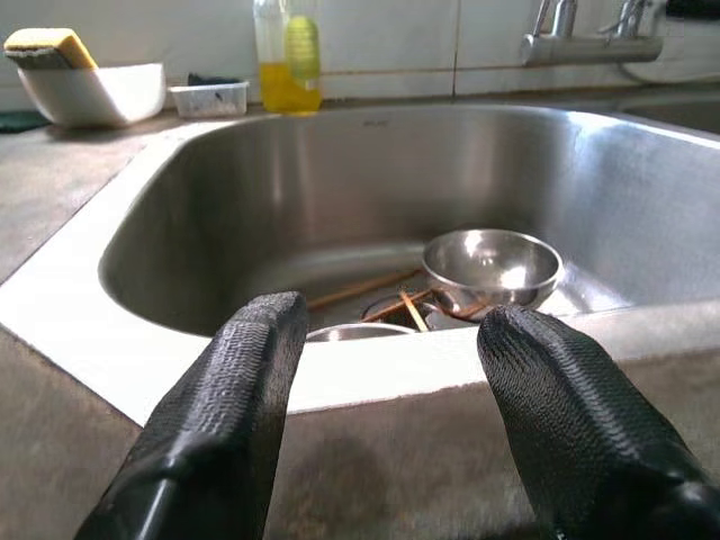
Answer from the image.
At what distance from the camera does the point at [398, 521] appear? A rough figure will do.
The point at [398, 521] sits about 9 centimetres away.
please estimate depth for the point at [57, 208]
A rough figure will do.
The point at [57, 208] sits about 26 centimetres away.
Please tell me the depth of the point at [504, 501] as seen from the camera. A rough figure will do.
The depth is 9 centimetres.
Now determine: the point at [335, 322] or the point at [18, 232], which is farther from the camera?
I think the point at [335, 322].
Which is more close to camera, the point at [573, 222] or the point at [228, 334]?
Closer: the point at [228, 334]
